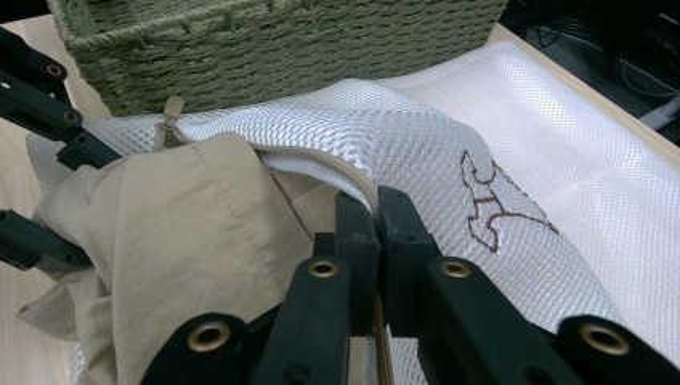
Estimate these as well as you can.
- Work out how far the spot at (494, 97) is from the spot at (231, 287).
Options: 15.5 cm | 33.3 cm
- 33.3 cm
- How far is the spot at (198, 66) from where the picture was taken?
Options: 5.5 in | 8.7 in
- 8.7 in
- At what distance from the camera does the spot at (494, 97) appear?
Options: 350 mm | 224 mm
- 350 mm
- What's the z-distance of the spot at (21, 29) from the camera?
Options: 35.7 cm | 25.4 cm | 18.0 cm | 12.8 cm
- 35.7 cm
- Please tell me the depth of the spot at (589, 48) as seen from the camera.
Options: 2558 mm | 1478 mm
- 1478 mm
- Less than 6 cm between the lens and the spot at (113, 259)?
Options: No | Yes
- No
